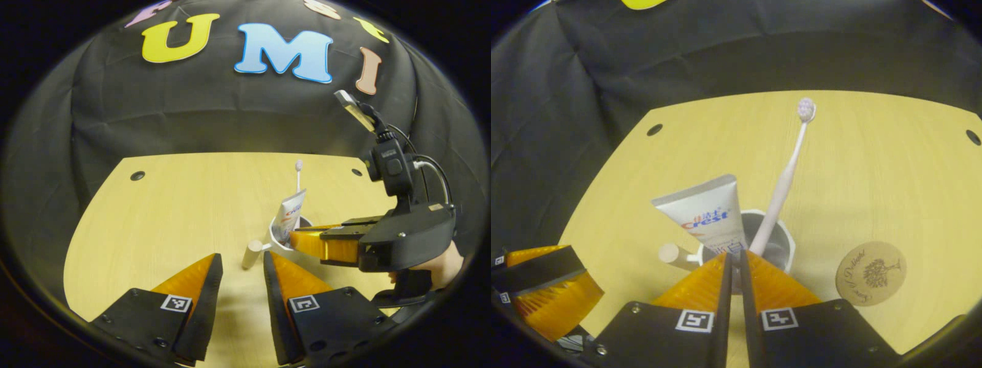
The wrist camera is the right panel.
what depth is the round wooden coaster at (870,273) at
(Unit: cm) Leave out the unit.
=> 16.6
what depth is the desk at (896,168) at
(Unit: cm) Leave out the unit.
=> 24.1
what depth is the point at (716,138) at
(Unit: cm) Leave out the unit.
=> 42.0
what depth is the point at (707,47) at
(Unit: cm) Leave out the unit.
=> 39.5
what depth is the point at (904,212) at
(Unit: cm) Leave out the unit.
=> 19.6
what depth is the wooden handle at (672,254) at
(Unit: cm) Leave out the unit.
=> 16.3
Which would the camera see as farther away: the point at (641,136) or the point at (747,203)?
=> point at (641,136)
